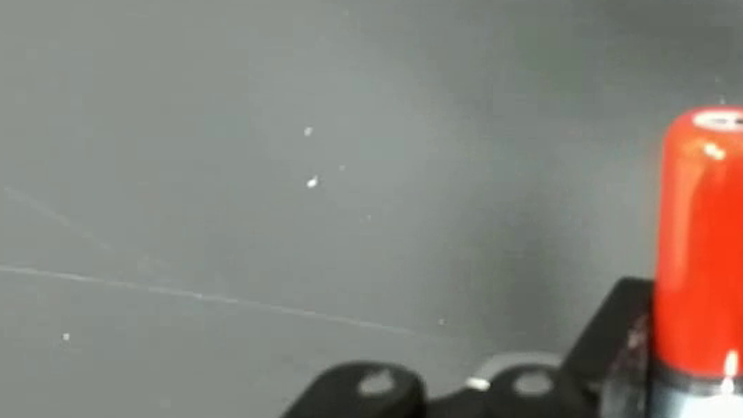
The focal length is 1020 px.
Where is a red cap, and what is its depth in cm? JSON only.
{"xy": [721, 140], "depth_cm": 14.0}
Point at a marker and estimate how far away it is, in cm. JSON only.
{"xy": [715, 289], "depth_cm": 14.5}
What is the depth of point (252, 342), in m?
0.269
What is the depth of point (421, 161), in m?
0.245
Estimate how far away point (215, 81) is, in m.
0.243
